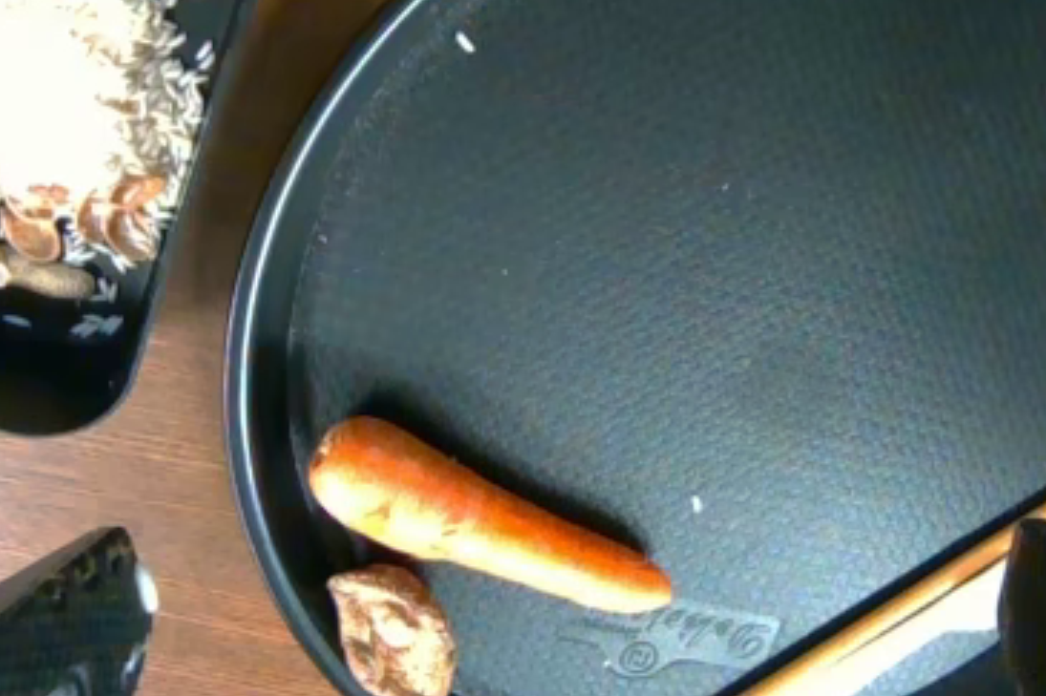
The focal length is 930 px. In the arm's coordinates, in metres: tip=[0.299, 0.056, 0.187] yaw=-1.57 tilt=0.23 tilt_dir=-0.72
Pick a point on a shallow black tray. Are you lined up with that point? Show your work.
Shallow black tray: pixel (818, 227)
Where the gripper would land: (479, 177)
Error right in the image ≈ 0.110 m
Error up in the image ≈ -0.019 m
Image right, in the arm's axes = (cos(yaw), sin(yaw)) = (cos(-1.57), sin(-1.57)) = (0.001, -1.000)
Image up, in the arm's axes = (-sin(yaw), cos(yaw)) = (1.000, 0.001)
Move = error right * image right + error up * image up = 0.110 * (0.001, -1.000) + (-0.019) * (1.000, 0.001) = (-0.019, -0.110) m
Goal = tip + move = (0.299, 0.056) + (-0.019, -0.110) = (0.280, -0.054) m
Length of the move = sqrt((-0.019)^2 + (-0.110)^2) = 0.112 m
Lined up (within 0.02 m)? 0.112 >= 0.02, so no
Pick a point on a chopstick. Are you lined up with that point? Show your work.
Chopstick: pixel (907, 602)
Where the gripper would land: (479, 177)
Error right in the image ≈ 0.161 m
Error up in the image ≈ -0.170 m
Image right, in the arm's axes = (cos(yaw), sin(yaw)) = (cos(-1.57), sin(-1.57)) = (0.001, -1.000)
Image up, in the arm's axes = (-sin(yaw), cos(yaw)) = (1.000, 0.001)
Move = error right * image right + error up * image up = 0.161 * (0.001, -1.000) + (-0.170) * (1.000, 0.001) = (-0.170, -0.161) m
Goal = tip + move = (0.299, 0.056) + (-0.170, -0.161) = (0.129, -0.105) m
Length of the move = sqrt((-0.170)^2 + (-0.161)^2) = 0.234 m
Lined up (within 0.02 m)? 0.234 >= 0.02, so no
